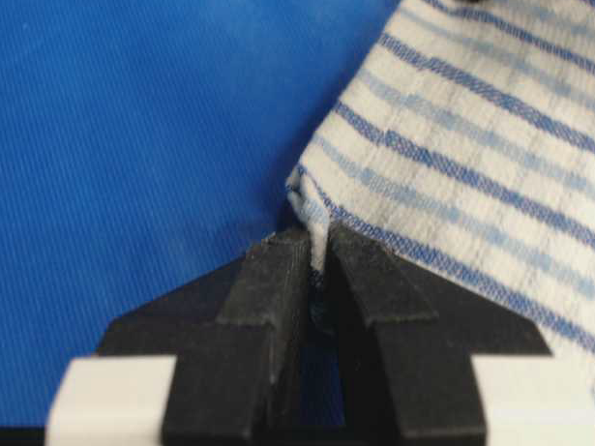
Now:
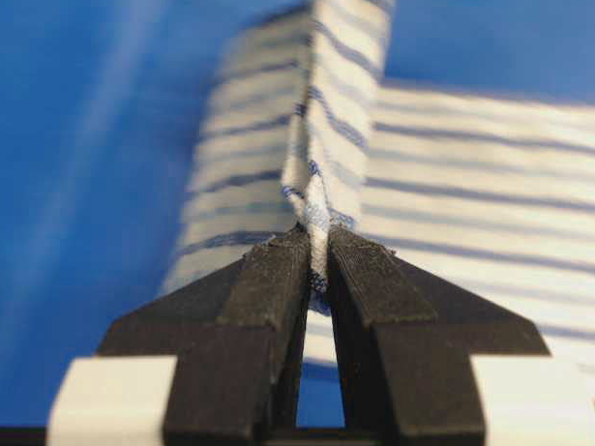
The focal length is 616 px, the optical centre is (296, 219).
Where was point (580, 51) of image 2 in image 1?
out of view
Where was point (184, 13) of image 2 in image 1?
out of view
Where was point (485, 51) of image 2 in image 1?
out of view
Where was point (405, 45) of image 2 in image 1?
out of view
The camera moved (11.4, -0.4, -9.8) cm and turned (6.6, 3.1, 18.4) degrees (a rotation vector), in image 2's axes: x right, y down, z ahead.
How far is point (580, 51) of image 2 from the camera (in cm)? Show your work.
In image 1: out of view, so can't triangulate
Depth by eye ≈ 28.9 cm
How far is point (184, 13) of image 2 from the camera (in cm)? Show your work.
In image 1: out of view, so can't triangulate
Depth by eye ≈ 31.3 cm
